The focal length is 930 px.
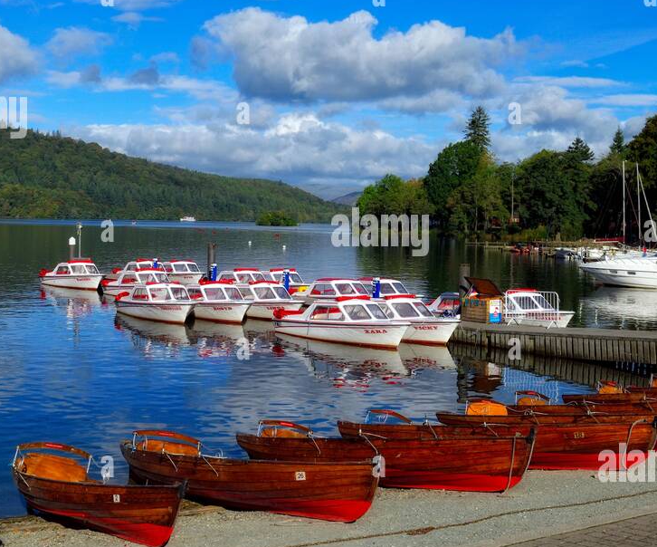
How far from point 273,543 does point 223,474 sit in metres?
2.37

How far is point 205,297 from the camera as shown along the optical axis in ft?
177

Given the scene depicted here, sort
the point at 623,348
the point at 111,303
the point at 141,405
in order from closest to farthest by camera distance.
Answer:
the point at 141,405 < the point at 623,348 < the point at 111,303

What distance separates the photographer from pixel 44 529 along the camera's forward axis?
15764mm

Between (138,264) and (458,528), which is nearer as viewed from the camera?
(458,528)

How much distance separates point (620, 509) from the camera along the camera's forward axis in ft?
46.1

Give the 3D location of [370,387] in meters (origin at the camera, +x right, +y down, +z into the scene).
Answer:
(1.58, 4.23, 34.43)

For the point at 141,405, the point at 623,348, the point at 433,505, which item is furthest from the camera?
the point at 623,348

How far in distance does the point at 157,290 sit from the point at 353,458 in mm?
40430

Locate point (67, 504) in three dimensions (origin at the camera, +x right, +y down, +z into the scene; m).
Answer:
(-4.26, 3.78, 15.39)

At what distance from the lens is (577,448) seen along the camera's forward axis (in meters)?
17.8

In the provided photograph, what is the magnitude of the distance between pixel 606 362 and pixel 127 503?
2864 cm

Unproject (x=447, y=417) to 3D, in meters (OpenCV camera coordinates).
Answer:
(2.54, 3.08, 19.64)

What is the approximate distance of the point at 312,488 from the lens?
15.1 metres

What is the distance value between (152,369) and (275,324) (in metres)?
12.2

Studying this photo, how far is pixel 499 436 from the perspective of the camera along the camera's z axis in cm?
1706

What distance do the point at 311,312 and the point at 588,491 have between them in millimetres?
30433

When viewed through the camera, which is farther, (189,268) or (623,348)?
(189,268)

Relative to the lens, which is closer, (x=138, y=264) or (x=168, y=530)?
(x=168, y=530)

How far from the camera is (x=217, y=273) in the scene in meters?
66.5

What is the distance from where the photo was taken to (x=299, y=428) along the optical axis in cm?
1977

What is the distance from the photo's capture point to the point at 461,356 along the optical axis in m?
42.7

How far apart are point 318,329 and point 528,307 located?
36.9 ft
